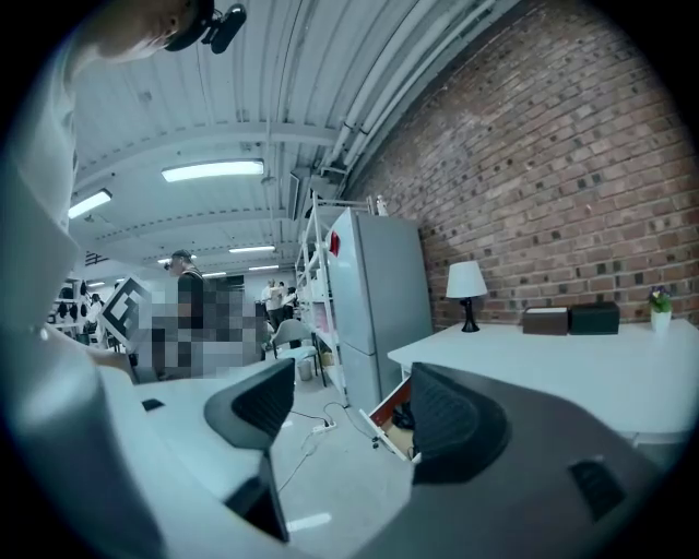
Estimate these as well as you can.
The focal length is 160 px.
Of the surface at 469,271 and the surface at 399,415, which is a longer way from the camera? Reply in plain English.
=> Between the surface at 469,271 and the surface at 399,415, the greater distance from the camera belongs to the surface at 469,271.
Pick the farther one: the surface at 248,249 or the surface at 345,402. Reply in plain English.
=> Comparing how far the surface at 248,249 and the surface at 345,402 are from the camera, the farther is the surface at 248,249.
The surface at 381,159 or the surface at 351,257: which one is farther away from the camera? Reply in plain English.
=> Between the surface at 381,159 and the surface at 351,257, the more distant from the lens is the surface at 381,159.
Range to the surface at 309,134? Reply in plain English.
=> Along the camera's viewing axis, the surface at 309,134 is 4.7 feet out.
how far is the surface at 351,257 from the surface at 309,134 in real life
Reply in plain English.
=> The estimated distance from the surface at 351,257 to the surface at 309,134 is 5.3 feet.
